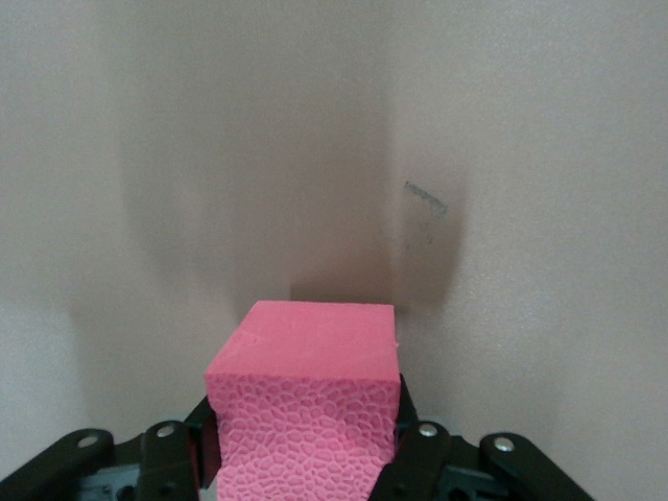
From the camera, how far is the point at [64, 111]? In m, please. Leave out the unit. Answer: 0.180
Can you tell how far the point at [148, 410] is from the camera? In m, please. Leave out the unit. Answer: 0.214
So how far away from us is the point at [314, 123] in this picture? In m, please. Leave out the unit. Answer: 0.163
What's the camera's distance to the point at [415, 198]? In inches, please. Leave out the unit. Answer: 6.4
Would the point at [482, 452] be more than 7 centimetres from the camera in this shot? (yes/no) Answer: Yes.
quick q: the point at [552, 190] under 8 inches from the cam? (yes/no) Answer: Yes.
